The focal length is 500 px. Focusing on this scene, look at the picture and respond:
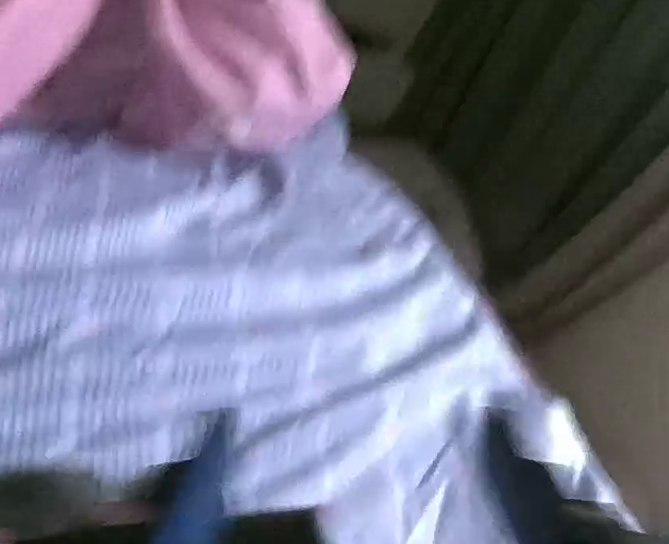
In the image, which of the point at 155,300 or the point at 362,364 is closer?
the point at 155,300

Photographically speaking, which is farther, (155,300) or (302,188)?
(302,188)

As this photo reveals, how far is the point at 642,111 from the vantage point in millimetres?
1020

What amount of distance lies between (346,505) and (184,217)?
0.809 feet

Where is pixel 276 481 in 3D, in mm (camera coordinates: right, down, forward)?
(-34, 118, 264)

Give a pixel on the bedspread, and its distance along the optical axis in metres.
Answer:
(70,277), 0.272 metres

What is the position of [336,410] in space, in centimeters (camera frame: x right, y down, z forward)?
(0.1, 9.0, 31.6)

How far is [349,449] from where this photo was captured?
300 mm

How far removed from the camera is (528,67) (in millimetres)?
1309

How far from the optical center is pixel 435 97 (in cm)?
161.1

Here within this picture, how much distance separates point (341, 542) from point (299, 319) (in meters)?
0.159

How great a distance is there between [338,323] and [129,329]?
158mm

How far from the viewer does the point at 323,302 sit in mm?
379

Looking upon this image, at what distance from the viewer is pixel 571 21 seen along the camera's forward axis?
117.7cm

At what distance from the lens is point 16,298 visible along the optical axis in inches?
9.39

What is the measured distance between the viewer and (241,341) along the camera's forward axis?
31.3 centimetres

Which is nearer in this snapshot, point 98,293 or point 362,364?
point 98,293

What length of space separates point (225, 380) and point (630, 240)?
101.4cm
